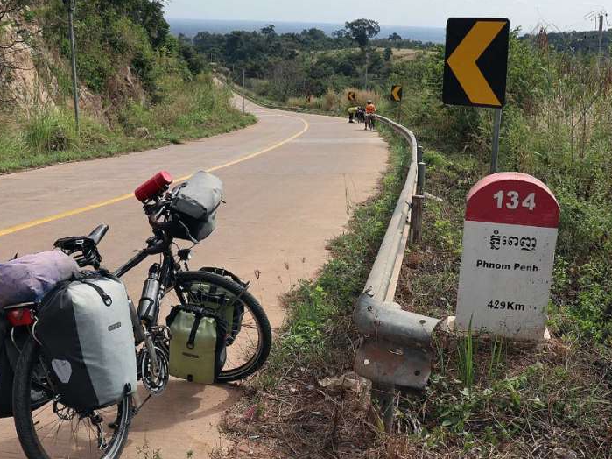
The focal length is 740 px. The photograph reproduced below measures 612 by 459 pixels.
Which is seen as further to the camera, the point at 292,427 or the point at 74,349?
the point at 292,427

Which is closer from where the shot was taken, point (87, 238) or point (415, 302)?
point (87, 238)

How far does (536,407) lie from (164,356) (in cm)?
214

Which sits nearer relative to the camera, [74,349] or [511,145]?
[74,349]

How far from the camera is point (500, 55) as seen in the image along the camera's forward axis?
5927 mm

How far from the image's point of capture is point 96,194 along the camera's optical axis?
39.4 feet

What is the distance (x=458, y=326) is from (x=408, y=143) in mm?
16746

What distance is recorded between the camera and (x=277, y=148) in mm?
23207

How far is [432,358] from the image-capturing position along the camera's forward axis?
391 cm

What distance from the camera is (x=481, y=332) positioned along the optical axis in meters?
4.34

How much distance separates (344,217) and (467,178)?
2684 mm

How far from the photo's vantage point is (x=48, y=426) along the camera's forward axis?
4.17 m

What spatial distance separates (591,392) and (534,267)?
77cm

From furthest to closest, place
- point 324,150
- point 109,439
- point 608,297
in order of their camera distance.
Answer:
point 324,150 → point 608,297 → point 109,439

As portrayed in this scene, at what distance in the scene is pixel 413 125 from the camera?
1144 inches

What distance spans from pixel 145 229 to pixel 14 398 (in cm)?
601

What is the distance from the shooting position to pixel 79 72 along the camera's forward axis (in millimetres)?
24855

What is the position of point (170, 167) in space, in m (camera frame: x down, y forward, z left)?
(-1.38, 16.87, 3.03)

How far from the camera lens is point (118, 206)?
10.9 m

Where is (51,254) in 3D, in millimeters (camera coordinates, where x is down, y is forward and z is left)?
(112, 3370, 1132)

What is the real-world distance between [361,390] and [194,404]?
3.68 ft

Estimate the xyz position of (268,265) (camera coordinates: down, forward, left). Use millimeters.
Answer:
(374, 7666, 384)

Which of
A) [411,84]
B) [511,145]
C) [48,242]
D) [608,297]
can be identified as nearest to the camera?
[608,297]
